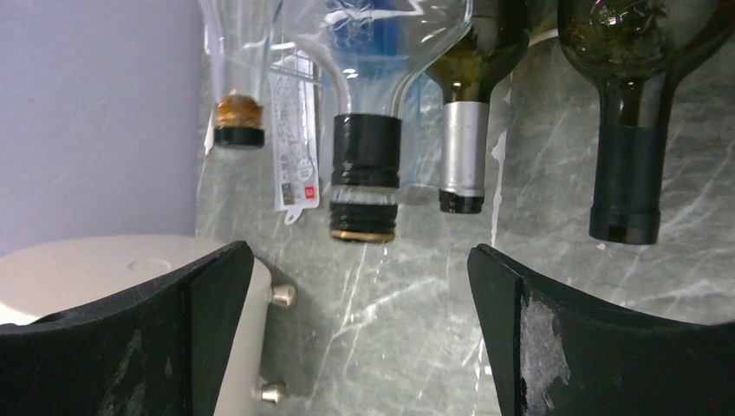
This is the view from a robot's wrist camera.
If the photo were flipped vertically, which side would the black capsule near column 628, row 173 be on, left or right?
right
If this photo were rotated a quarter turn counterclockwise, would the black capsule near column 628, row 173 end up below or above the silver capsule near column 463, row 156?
above
